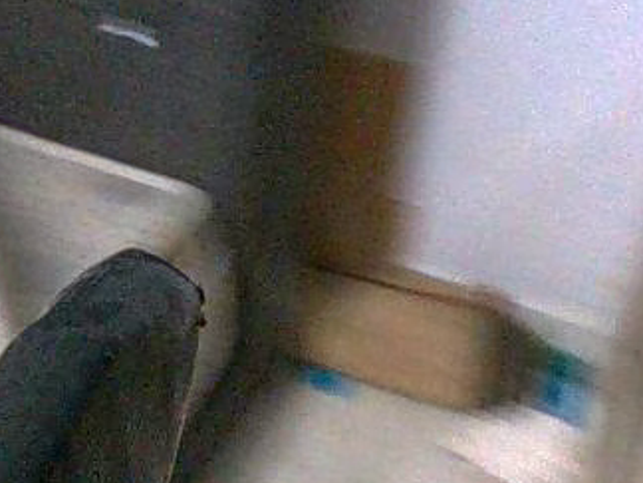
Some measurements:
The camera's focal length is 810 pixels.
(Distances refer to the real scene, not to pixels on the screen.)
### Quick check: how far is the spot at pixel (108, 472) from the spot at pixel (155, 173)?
about 89.4 cm

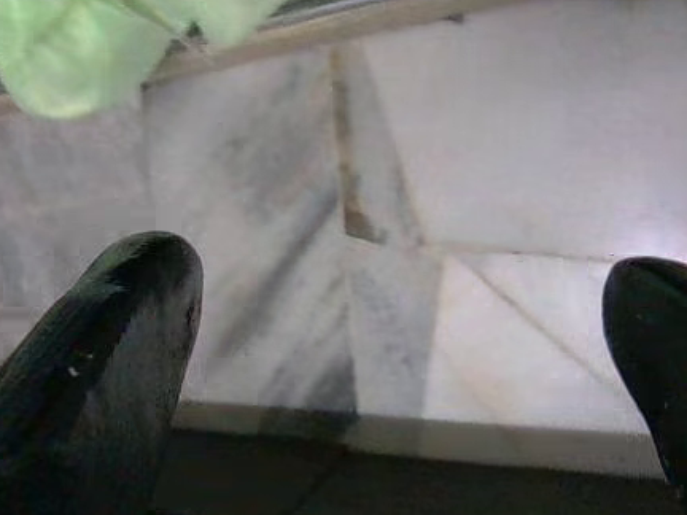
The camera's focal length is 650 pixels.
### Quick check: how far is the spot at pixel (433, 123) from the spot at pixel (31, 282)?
about 62.0 cm

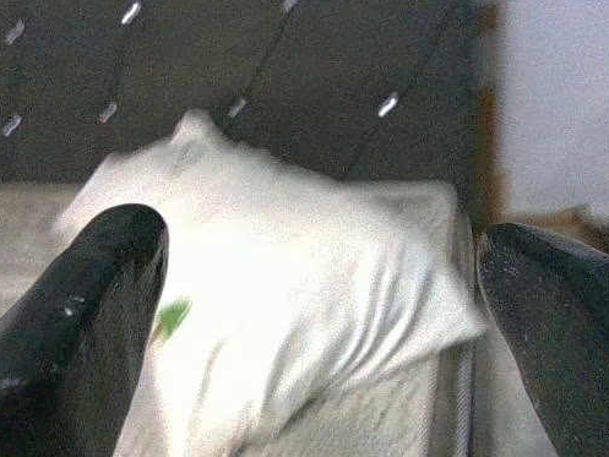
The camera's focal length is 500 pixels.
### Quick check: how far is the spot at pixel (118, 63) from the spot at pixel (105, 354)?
about 100.4 cm

